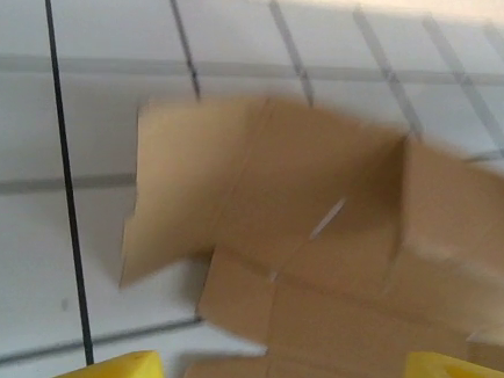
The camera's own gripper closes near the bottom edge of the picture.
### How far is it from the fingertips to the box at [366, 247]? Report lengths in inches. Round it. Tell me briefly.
7 inches in a straight line.

